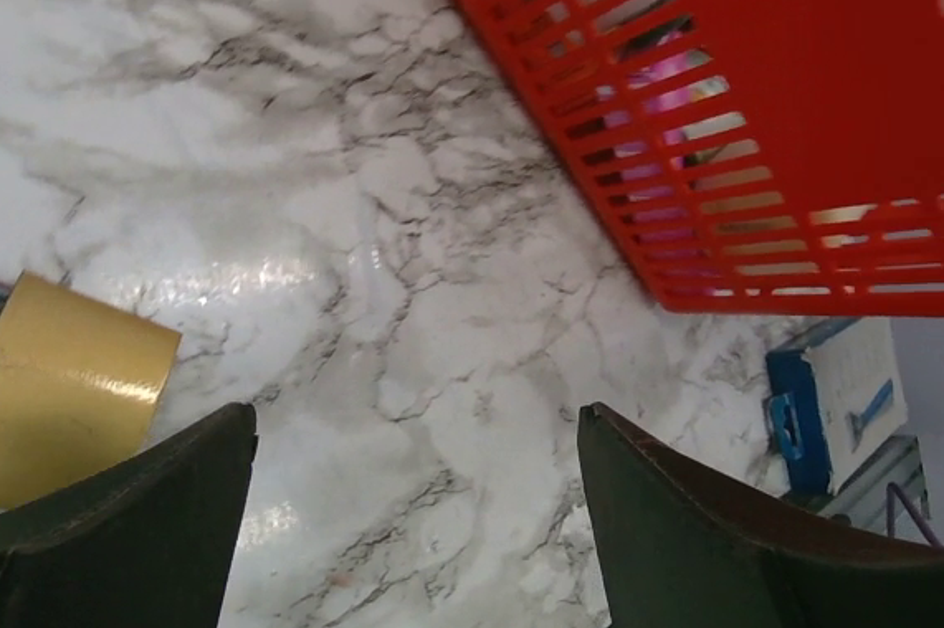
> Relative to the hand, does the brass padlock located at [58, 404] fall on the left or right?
left
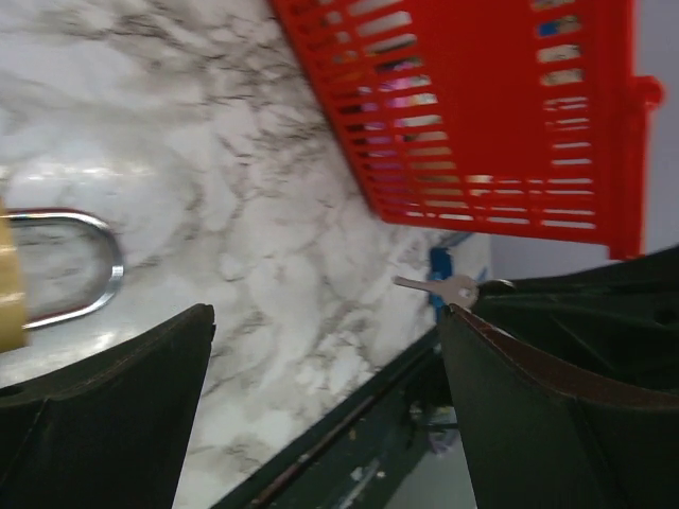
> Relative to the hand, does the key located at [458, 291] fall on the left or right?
right
